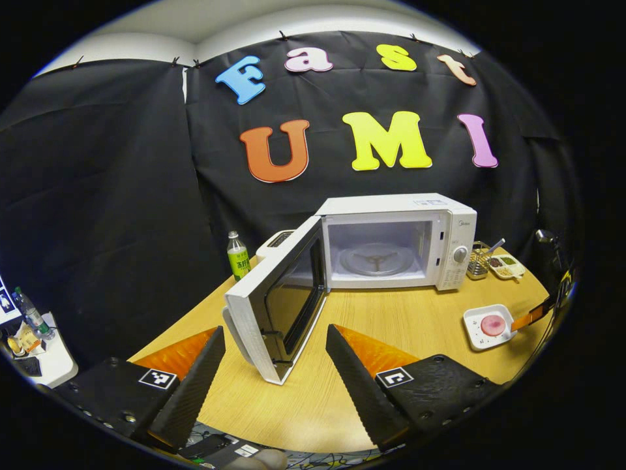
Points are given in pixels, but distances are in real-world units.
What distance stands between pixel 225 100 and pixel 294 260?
94.5cm

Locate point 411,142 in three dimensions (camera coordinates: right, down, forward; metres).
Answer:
(0.427, -0.430, 0.724)

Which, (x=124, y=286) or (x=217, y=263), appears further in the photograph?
(x=217, y=263)

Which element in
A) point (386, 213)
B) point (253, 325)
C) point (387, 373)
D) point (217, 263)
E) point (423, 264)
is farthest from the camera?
point (217, 263)

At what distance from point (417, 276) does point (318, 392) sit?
40.1cm

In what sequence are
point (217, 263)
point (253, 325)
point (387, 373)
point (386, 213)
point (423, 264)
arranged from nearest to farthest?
1. point (387, 373)
2. point (253, 325)
3. point (386, 213)
4. point (423, 264)
5. point (217, 263)

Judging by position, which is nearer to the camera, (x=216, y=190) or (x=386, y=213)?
(x=386, y=213)

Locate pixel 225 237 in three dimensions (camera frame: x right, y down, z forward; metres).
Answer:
(-0.404, 0.011, 0.911)

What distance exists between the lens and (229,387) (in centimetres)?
24.9

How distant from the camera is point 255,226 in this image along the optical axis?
0.88 meters

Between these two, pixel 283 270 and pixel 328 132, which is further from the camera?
pixel 328 132

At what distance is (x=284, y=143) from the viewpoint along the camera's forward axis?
787mm

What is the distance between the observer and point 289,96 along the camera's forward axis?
72.6 centimetres

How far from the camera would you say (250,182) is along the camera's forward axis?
0.83 m

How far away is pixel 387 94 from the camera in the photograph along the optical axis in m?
0.67

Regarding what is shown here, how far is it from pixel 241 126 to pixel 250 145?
4.62 inches

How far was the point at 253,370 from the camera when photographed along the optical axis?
0.977 feet

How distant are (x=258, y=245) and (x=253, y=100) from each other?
0.77m

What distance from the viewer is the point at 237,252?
55.7 centimetres

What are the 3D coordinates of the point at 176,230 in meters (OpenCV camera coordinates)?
(-0.567, -0.026, 0.737)

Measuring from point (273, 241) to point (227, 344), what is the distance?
1.101ft

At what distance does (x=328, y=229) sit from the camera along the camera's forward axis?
50.9 centimetres

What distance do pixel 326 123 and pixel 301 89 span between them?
229 mm
